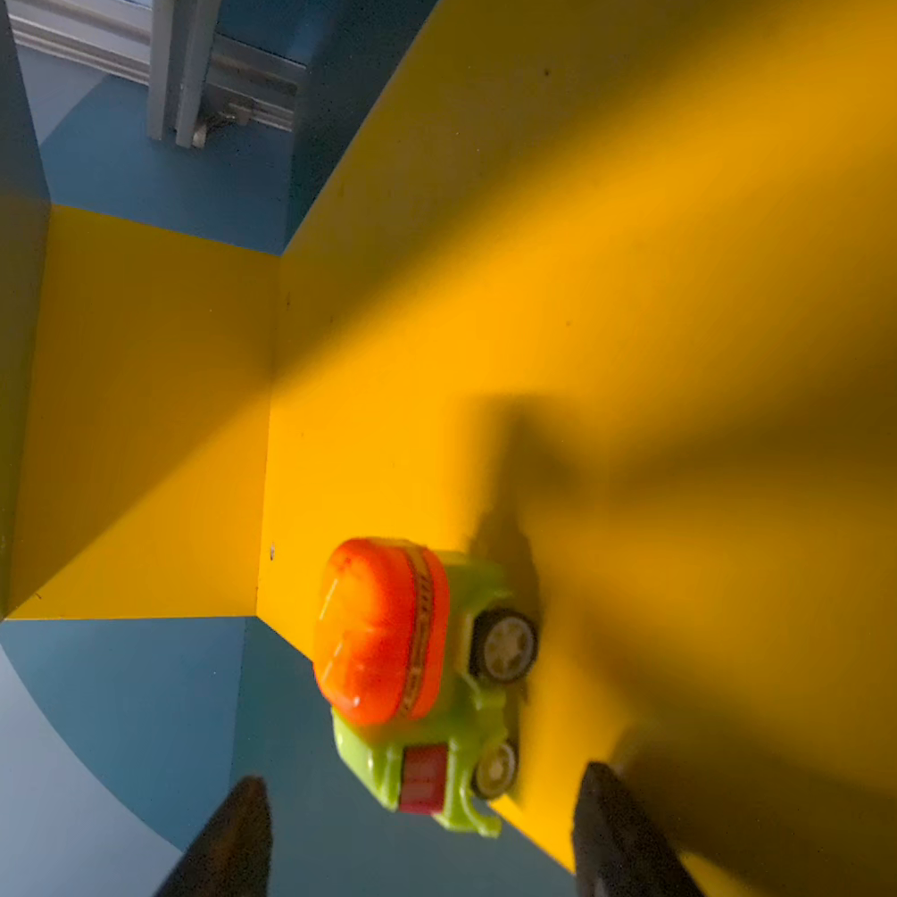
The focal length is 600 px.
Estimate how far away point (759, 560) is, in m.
0.08
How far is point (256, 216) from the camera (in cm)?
45.6
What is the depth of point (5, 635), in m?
0.41
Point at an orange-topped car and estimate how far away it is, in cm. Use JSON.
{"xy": [423, 643], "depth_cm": 9.9}
